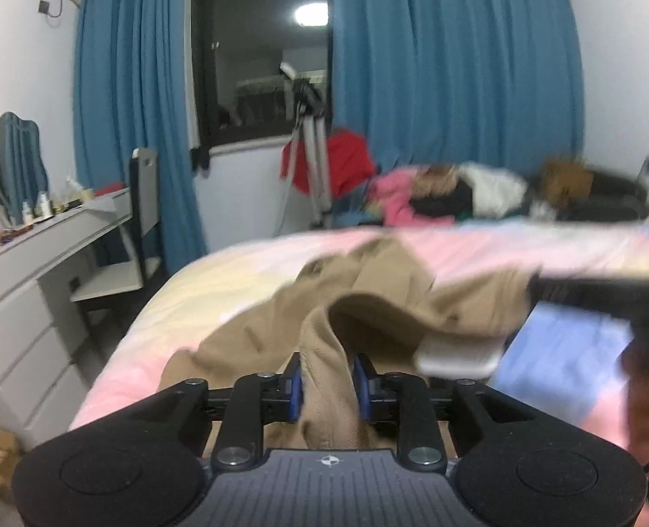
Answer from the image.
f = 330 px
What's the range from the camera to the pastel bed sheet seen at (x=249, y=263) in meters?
0.54m

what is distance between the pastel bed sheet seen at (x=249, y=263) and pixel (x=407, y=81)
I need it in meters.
1.33m

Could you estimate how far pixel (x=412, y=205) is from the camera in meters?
1.28m

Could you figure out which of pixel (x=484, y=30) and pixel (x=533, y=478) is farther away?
Pixel (x=484, y=30)

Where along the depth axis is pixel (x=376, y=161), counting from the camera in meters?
1.49m

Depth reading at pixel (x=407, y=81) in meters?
1.37m

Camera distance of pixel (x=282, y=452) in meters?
0.06m

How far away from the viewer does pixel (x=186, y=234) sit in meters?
1.56m

